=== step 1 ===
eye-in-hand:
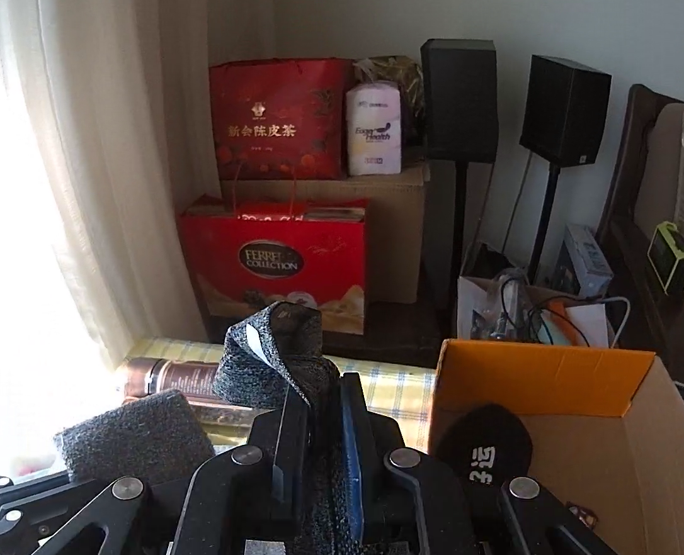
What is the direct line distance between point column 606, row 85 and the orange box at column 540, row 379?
68.3cm
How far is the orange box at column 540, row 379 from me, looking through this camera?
33.4cm
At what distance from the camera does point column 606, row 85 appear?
60.5cm
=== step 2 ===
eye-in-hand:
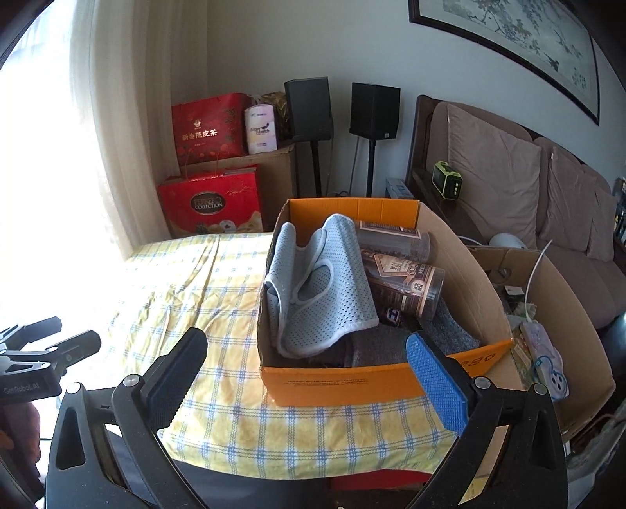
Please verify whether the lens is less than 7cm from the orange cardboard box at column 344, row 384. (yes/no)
no
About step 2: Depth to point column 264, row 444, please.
18.4cm
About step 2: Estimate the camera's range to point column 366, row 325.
20.4cm
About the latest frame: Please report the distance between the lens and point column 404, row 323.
28.5cm
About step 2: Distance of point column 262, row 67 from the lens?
75.7cm
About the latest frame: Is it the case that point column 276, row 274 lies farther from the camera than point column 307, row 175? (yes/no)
no
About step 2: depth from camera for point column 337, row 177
106.8cm
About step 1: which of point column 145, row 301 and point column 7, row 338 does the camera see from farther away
point column 145, row 301
